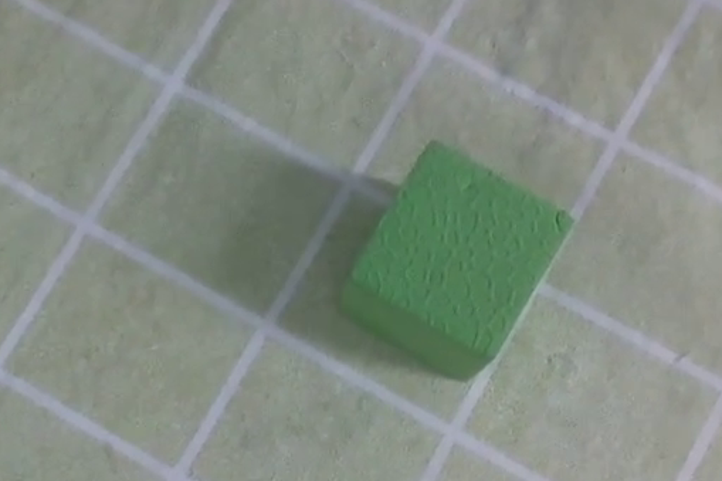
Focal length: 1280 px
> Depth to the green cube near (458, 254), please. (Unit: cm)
24.5
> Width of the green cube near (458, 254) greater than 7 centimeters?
no
